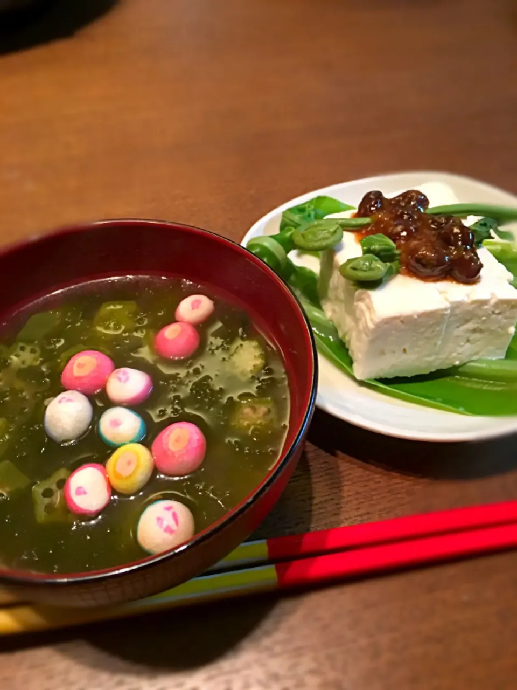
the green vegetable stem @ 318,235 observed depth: 39 centimetres
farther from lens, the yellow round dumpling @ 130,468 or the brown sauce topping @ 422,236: the brown sauce topping
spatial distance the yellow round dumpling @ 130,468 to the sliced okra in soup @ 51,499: 3 centimetres
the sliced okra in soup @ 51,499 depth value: 30 centimetres
